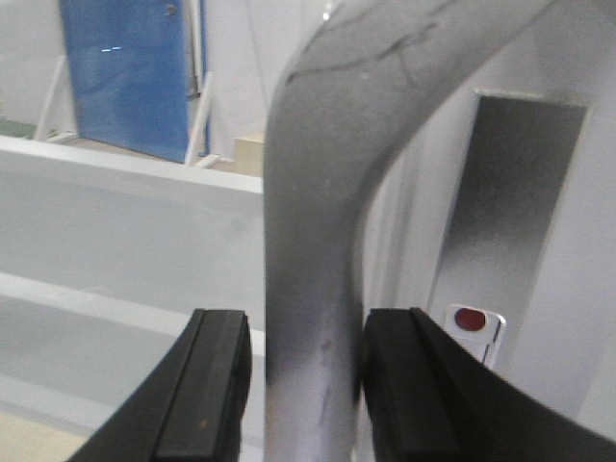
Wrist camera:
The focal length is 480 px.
Question: Who is nearer to the camera, the surface at 228,369 or the surface at 499,443?
Answer: The surface at 499,443.

Question: Between the surface at 156,371 and the surface at 450,156, what's the distance? (in cm)
Answer: 12.3 centimetres.

Question: I'd like to know which is nearer the camera: the surface at 480,62 or the surface at 450,156.
Answer: The surface at 480,62.

Question: What's the depth of the surface at 156,371 in this frame? (in cm)
Answer: 8.4 centimetres.

